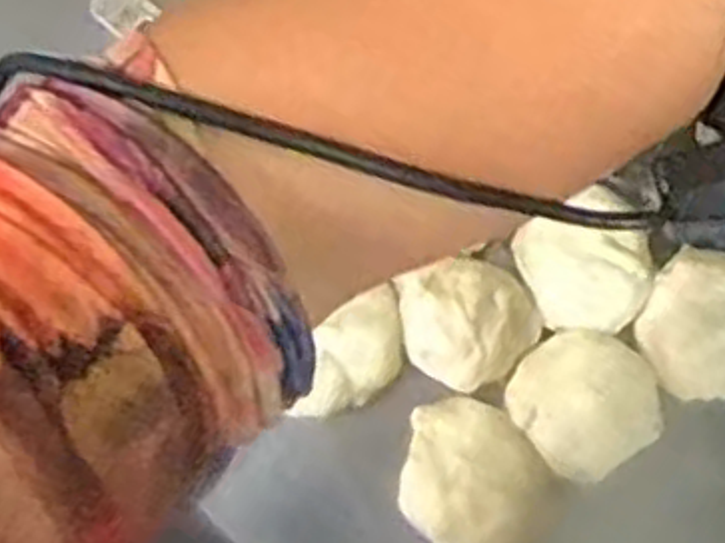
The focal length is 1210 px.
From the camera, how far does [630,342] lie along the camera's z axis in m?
0.636

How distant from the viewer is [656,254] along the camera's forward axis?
0.638m

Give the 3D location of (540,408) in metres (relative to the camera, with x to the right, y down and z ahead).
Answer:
(0.090, 0.070, 0.615)

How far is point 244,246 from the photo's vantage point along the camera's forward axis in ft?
0.915

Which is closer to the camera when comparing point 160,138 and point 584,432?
point 160,138

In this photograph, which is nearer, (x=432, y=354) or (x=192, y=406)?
(x=192, y=406)

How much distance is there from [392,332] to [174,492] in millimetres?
347

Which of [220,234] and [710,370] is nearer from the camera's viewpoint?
[220,234]

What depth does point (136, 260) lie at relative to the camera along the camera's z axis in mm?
266

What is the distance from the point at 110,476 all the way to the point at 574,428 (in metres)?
0.379

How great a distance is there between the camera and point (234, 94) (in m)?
0.290

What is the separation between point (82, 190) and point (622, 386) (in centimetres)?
40.1

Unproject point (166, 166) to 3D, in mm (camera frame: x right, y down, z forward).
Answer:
(-44, -24, 271)

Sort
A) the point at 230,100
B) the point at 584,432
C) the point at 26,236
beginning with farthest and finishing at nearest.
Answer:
the point at 584,432, the point at 230,100, the point at 26,236

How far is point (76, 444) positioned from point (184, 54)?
9.7cm

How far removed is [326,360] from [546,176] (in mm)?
328

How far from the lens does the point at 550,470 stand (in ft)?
1.977

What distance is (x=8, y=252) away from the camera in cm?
25.6

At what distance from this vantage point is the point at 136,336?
0.263m

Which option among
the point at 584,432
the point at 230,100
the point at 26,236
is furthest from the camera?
the point at 584,432

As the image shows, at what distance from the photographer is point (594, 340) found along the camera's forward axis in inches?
24.49

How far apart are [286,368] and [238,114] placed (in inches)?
2.58

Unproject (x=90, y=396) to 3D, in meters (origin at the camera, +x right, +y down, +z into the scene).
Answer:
(-0.058, 0.027, 0.258)
